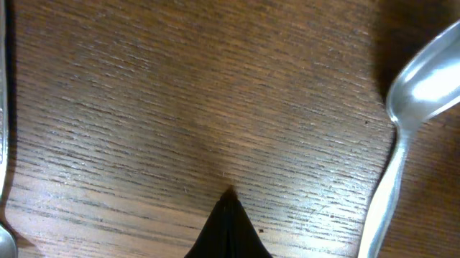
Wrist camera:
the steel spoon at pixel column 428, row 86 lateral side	Right.
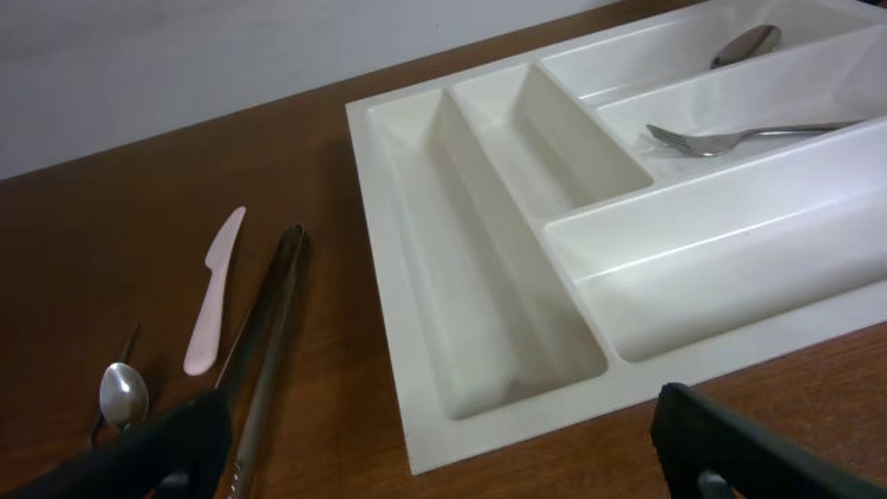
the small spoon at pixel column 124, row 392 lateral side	Left.
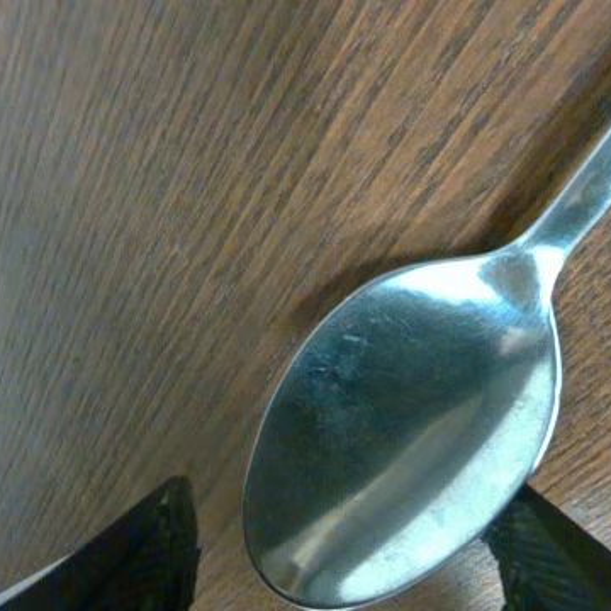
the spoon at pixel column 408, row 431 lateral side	Right.
